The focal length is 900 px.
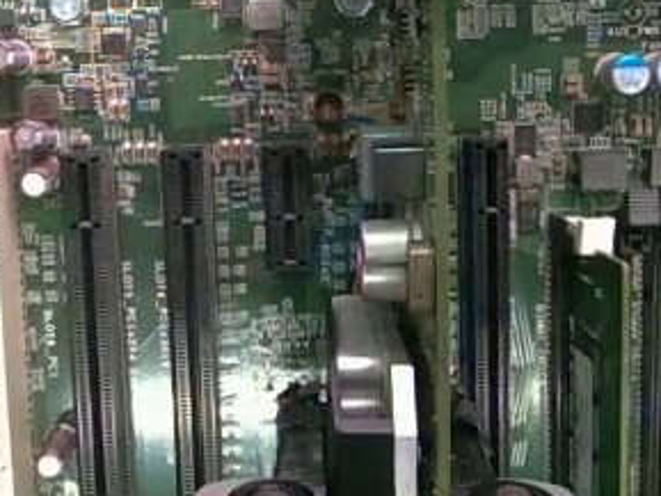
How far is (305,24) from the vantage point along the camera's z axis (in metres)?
0.18

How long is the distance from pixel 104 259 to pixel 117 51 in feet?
0.14

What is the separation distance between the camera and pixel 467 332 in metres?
0.19

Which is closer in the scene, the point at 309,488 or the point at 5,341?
the point at 309,488

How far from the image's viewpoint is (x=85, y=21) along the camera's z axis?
0.18 m

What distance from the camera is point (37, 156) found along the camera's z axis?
183 mm

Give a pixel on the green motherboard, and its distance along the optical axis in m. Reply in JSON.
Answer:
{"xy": [239, 275], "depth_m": 0.193}

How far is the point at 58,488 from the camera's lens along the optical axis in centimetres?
19.8

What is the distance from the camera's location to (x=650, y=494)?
0.671ft

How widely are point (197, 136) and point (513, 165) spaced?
0.07 meters

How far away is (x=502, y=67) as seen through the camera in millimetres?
187

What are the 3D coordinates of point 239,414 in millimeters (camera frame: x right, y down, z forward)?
(-20, 35, 199)

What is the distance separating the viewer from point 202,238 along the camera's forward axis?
18.9cm

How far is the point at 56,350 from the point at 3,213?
0.105 feet

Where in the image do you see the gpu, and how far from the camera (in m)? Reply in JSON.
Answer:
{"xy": [373, 467], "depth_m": 0.120}

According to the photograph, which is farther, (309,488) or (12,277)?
(12,277)

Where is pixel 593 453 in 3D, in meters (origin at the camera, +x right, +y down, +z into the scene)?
(0.053, 0.041, 0.188)
